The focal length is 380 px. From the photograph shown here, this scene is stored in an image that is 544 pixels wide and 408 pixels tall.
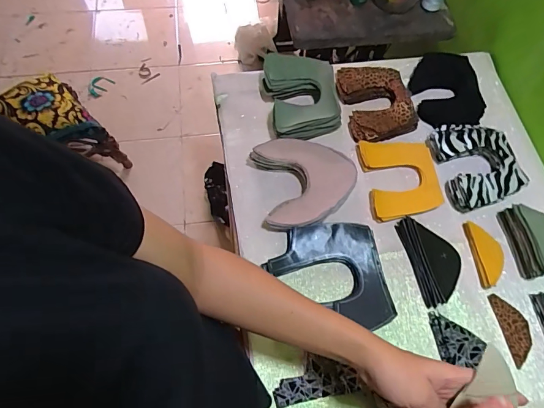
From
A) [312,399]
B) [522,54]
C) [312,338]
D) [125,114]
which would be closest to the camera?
[312,338]

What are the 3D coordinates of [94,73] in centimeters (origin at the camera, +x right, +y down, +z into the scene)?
(-84.3, -62.1, 181.4)

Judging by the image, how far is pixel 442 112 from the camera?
2.567ft

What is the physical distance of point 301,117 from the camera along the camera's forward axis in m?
0.70

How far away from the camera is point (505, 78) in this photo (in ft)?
2.73

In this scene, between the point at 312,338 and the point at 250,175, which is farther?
the point at 250,175

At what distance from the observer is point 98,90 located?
5.836ft

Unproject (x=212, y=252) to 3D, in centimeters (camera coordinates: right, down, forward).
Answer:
(-6.2, 5.1, 40.3)

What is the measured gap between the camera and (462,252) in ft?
2.13

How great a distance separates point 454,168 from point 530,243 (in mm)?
193

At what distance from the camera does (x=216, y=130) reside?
1.67 meters

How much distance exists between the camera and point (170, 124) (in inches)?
67.02

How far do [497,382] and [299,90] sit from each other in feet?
1.92

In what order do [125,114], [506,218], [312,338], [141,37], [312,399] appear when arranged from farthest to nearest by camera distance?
1. [141,37]
2. [125,114]
3. [506,218]
4. [312,399]
5. [312,338]

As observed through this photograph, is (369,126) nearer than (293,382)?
No

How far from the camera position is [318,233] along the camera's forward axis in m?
0.63

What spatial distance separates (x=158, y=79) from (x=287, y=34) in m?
0.65

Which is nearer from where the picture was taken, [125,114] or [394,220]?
[394,220]

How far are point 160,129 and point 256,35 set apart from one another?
60.3 cm

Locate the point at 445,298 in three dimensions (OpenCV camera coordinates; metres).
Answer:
(0.267, 0.145, 0.588)

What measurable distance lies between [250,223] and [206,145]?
3.407 feet

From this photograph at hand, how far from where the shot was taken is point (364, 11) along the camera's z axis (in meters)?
0.92

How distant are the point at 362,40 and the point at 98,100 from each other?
52.14 inches
